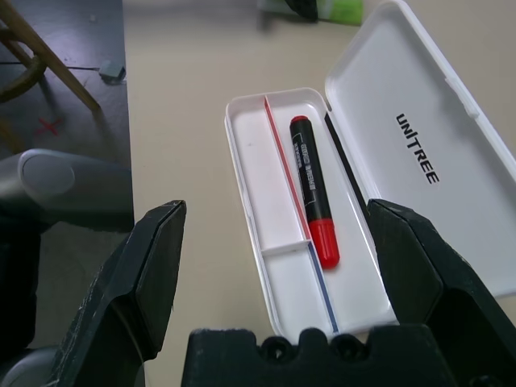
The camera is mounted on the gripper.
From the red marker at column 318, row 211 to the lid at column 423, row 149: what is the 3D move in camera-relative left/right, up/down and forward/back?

0.062 m right; 0.041 m up; 0.027 m back

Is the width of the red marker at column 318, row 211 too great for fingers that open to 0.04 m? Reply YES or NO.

NO

